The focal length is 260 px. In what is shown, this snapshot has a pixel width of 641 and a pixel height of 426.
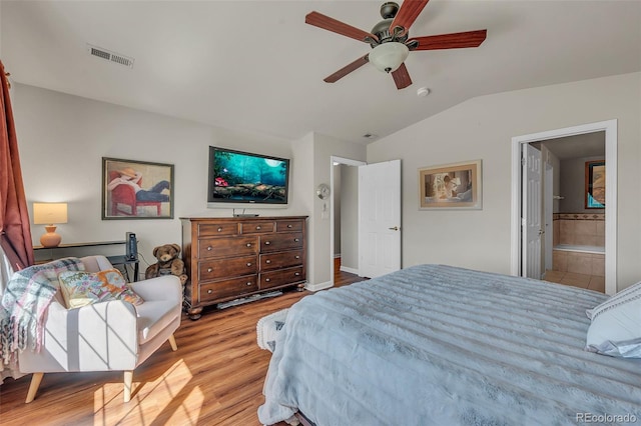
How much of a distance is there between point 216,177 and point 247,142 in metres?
0.78

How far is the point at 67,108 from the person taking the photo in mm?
2691

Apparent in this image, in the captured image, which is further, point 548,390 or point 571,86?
point 571,86

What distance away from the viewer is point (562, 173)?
5.62 m

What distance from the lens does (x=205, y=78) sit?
8.63 ft

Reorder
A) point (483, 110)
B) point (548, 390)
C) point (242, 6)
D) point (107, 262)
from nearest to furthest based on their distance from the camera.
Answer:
point (548, 390) → point (242, 6) → point (107, 262) → point (483, 110)

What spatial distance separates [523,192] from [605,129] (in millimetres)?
926

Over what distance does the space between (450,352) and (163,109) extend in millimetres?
3651

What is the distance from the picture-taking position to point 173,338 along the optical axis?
2322mm

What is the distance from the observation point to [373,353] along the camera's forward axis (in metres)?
1.07

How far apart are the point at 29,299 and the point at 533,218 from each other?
500 cm

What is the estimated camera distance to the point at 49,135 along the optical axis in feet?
8.54

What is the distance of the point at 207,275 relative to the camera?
3.05 meters

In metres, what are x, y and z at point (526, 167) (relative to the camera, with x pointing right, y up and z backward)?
(2.57, 0.57, -3.29)

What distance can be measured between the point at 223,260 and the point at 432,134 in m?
3.44

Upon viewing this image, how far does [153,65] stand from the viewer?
2365 mm

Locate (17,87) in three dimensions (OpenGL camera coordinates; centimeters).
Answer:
(-282, 117, -245)

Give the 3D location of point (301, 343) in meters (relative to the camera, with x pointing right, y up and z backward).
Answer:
(-0.09, -0.65, -1.31)

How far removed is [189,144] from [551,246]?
6353 millimetres

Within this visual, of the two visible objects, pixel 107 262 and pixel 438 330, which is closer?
pixel 438 330

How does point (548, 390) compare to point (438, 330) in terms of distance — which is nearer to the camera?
point (548, 390)

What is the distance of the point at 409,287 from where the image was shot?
5.81 ft

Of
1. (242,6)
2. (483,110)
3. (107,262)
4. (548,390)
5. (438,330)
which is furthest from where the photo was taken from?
(483,110)
